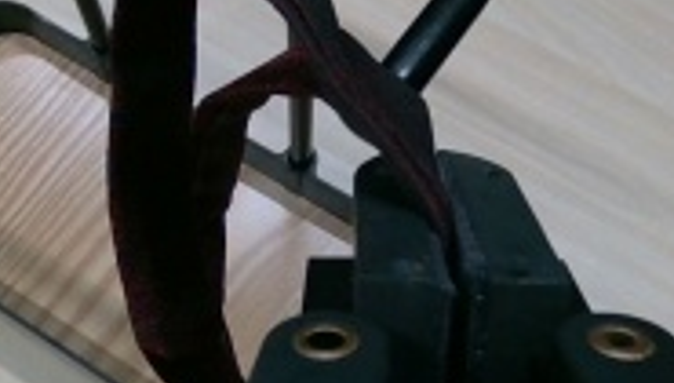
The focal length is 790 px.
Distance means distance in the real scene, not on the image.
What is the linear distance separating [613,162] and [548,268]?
0.881 feet

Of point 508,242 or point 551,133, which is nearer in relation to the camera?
point 508,242

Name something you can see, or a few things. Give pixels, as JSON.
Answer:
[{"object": "strap", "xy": [173, 147]}]

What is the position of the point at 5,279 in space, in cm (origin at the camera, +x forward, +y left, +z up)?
(28.5, 11.8, -3.1)

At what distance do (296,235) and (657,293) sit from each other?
0.14 m

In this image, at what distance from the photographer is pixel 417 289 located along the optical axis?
79 mm

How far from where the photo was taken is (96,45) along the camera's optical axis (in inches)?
11.85

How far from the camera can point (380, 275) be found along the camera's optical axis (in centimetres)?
7.9

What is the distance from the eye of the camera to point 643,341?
0.238 feet

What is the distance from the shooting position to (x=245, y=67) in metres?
0.34

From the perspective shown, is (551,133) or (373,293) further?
(551,133)

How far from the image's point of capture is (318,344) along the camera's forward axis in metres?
0.07

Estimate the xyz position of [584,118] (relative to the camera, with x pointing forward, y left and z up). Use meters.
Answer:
(0.339, -0.107, 0.032)

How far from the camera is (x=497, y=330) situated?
0.257 ft

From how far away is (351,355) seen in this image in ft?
0.23

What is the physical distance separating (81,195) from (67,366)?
0.207 ft

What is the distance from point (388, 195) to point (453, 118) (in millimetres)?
244

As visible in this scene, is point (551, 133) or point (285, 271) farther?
point (551, 133)
